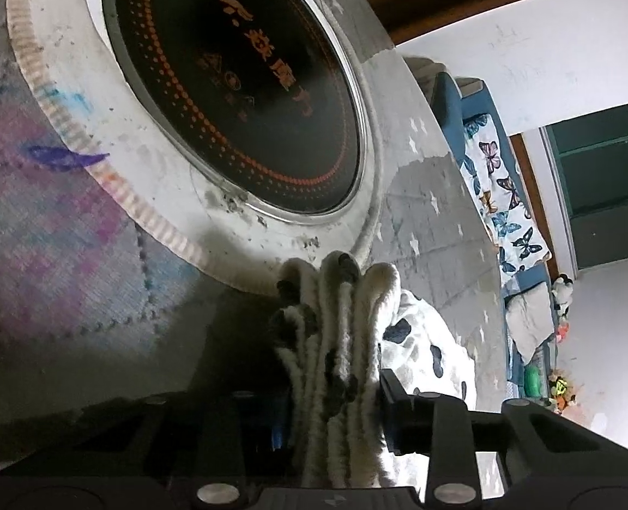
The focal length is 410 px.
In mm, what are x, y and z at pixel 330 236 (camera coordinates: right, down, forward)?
(10, -11, 245)

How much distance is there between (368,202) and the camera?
0.31 meters

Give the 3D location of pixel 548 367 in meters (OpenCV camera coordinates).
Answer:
(1.884, 0.887, 2.789)

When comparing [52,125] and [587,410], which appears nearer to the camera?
[52,125]

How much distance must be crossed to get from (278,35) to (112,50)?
15.2cm

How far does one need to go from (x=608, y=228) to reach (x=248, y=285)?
12.656ft

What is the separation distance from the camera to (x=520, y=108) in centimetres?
199.6

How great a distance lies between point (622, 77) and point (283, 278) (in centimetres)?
246.4

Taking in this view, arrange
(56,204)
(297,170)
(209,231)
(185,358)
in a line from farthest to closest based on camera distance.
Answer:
1. (297,170)
2. (209,231)
3. (185,358)
4. (56,204)

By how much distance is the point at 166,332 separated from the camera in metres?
0.13

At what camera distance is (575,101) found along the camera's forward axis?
183.5 cm

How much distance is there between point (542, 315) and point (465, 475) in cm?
311.5

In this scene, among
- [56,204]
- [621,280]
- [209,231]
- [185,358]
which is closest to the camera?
[56,204]

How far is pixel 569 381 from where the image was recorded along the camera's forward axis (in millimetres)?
2728

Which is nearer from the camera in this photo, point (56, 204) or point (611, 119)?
point (56, 204)

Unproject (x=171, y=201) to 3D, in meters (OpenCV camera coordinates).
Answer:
(-0.055, -0.021, 0.150)

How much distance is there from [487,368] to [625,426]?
9.584ft

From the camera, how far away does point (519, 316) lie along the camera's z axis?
8.641ft

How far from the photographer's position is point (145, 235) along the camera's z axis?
136 mm

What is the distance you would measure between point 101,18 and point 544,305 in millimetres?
3115

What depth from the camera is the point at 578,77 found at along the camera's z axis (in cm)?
173.6

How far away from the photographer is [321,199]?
251mm

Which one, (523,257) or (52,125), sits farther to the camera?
(523,257)
